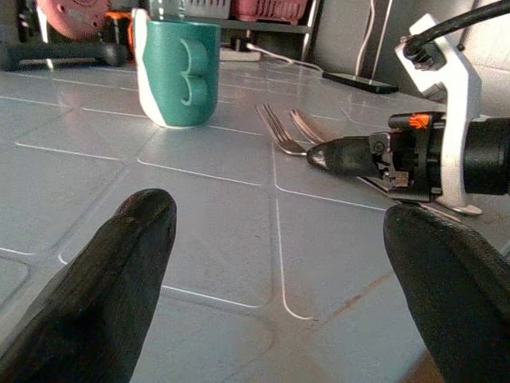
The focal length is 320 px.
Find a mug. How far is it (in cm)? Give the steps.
Location: (177, 72)
Edges: (136, 69), (218, 69)
Apparent size = 218 - 136 = 82 px
Physical size ≈ 7.2 cm
Distance = focal length × physical size / apparent size = 320 × 7.2 / 82 = 28.1 cm
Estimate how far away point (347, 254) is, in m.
0.173
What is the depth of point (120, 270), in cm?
6.3
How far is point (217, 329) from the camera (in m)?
0.127
